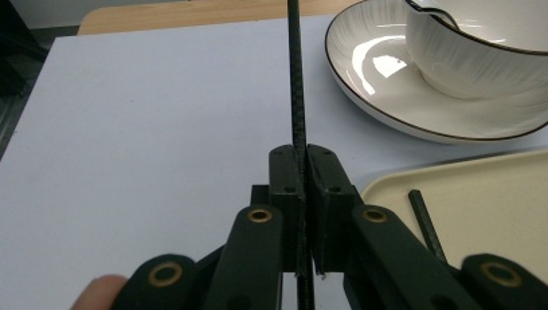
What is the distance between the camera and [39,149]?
212mm

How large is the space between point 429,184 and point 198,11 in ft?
1.07

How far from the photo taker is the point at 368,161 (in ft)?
0.69

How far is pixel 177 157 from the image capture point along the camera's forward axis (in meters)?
0.21

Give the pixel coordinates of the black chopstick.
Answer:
(296, 78)

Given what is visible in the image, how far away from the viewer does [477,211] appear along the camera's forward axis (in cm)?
18.5

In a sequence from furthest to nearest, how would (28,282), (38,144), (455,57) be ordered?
(38,144) → (455,57) → (28,282)

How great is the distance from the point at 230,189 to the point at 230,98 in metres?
0.09

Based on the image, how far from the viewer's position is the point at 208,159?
209 mm

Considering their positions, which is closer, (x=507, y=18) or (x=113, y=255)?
(x=113, y=255)

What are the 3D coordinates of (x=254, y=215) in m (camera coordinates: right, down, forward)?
(-0.005, 0.015, 0.070)

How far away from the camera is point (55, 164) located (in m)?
0.20

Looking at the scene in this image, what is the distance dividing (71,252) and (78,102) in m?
0.13

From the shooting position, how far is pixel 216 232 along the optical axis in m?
0.18

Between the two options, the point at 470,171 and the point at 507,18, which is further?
the point at 507,18

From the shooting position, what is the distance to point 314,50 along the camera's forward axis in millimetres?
283

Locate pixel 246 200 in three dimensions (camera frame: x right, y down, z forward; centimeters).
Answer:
(-1.8, 3.0, 19.1)

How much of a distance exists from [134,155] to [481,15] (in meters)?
0.30
